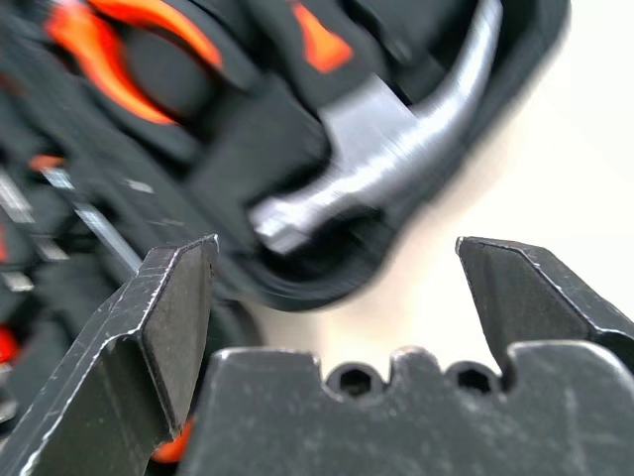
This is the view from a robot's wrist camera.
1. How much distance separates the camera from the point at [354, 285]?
about 13.2 cm
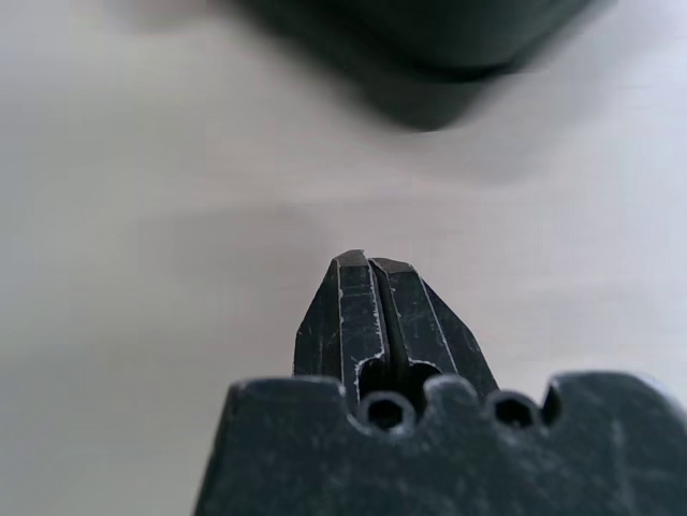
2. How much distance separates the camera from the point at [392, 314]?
about 7.2 cm
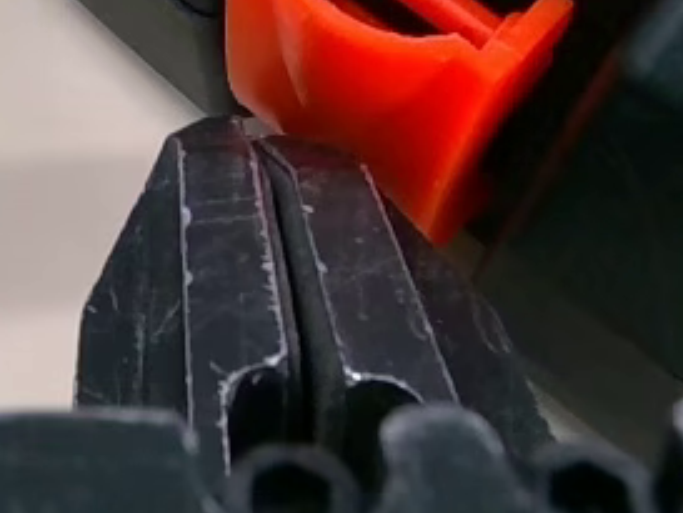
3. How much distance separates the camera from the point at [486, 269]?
about 9.5 cm
